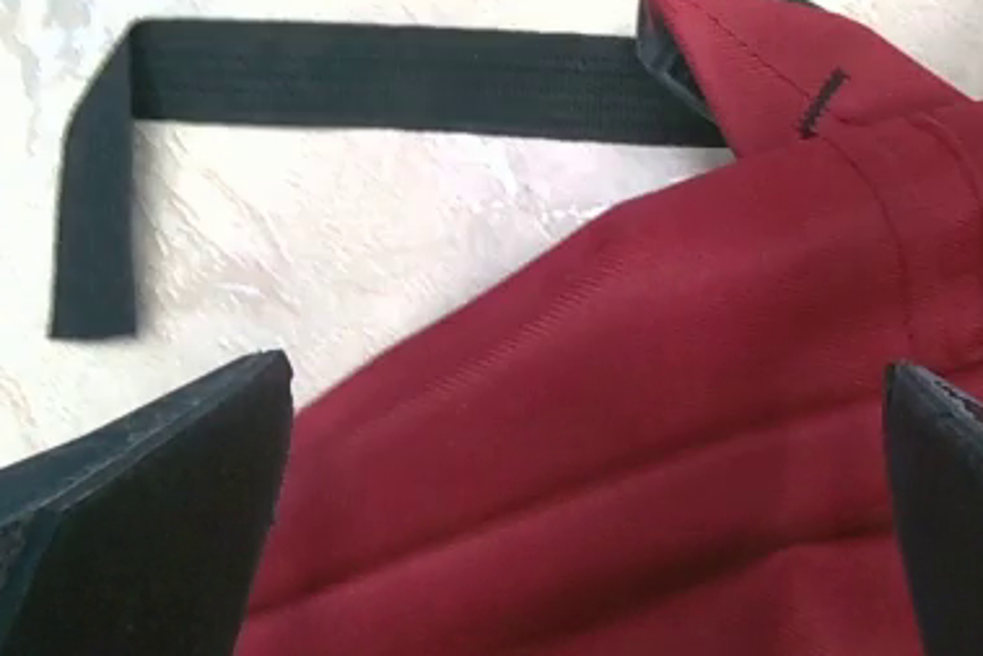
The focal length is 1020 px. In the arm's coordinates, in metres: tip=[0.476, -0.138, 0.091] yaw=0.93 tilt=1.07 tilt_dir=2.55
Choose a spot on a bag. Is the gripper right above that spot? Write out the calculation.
Bag: pixel (584, 589)
Spot straight below the gripper: (608, 408)
Error right in the image ≈ -0.004 m
Error up in the image ≈ -0.031 m
Image right, in the arm's axes = (cos(yaw), sin(yaw)) = (cos(0.93), sin(0.93)) = (0.598, 0.802)
Image up, in the arm's axes = (-sin(yaw), cos(yaw)) = (-0.802, 0.598)
Move = error right × image right + error up × image up = -0.004 × (0.598, 0.802) + (-0.031) × (-0.802, 0.598) = (0.022, -0.022) m
Goal = tip + move = (0.476, -0.138) + (0.022, -0.022) = (0.498, -0.160) m
Distance to move = √(0.022² + (-0.022)²) = 0.031 m
Lined up (within 0.02 m)? 0.031 ≥ 0.02, so no
